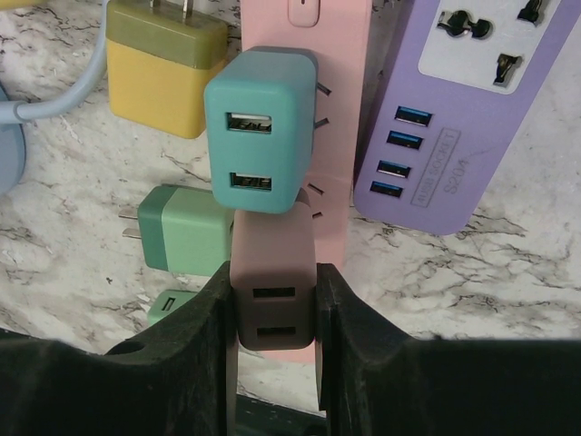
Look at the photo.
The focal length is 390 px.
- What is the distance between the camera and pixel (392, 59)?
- Pixel (392, 59) sits about 13.5 cm away.
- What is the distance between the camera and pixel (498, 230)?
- Pixel (498, 230) sits about 19.2 cm away.
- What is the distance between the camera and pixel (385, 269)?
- Pixel (385, 269) sits about 21.8 cm away.
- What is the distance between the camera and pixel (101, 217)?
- Pixel (101, 217) sits about 23.2 cm away.
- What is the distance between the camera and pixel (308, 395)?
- Pixel (308, 395) sits about 29.8 cm away.
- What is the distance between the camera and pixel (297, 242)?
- Pixel (297, 242) sits about 12.2 cm away.
